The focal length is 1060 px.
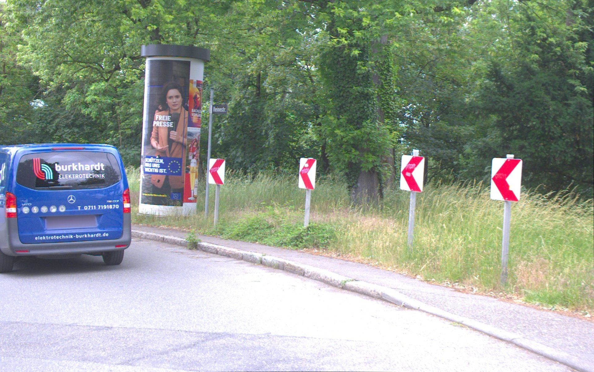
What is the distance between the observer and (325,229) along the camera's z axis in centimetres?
1746

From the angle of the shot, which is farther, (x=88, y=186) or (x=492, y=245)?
(x=88, y=186)

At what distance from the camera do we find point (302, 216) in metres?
18.9

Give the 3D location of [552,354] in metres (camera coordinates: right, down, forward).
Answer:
(2.02, 1.34, 8.33)

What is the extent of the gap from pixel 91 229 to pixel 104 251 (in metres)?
0.36

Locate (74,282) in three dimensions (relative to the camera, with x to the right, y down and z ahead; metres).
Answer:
(-2.97, 1.33, 14.26)

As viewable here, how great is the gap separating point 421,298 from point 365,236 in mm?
5016

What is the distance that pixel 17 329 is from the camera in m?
10.4

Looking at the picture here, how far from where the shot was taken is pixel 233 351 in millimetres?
8923

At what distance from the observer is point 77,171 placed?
14633mm

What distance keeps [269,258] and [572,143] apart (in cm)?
665

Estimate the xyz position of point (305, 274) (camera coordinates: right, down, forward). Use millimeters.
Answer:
(142, 1232, 14291)

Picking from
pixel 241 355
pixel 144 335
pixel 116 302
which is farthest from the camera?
pixel 116 302

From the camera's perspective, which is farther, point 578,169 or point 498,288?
point 578,169

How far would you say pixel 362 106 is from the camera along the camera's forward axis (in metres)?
22.3

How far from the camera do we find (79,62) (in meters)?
31.7

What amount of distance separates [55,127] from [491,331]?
140 feet

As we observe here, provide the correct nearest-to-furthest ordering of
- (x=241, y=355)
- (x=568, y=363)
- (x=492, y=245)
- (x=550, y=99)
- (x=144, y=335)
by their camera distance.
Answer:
1. (x=568, y=363)
2. (x=241, y=355)
3. (x=144, y=335)
4. (x=492, y=245)
5. (x=550, y=99)

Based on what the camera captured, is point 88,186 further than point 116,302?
Yes

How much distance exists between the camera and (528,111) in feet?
64.0

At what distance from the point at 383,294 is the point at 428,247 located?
250cm

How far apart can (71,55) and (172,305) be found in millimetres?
20156

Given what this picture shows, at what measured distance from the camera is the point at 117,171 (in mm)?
14861
